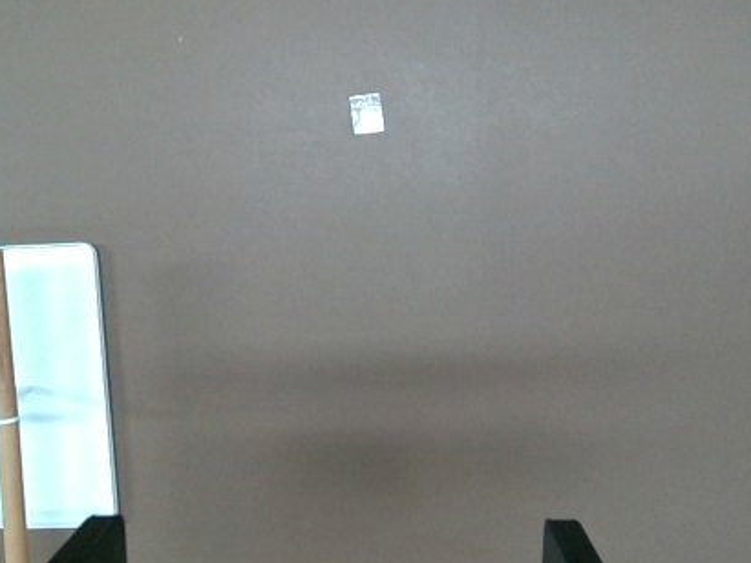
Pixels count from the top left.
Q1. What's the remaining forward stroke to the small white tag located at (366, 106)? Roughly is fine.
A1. Estimated 41 cm.

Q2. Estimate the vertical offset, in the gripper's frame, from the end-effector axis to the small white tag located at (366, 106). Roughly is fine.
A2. It's 15 cm up.

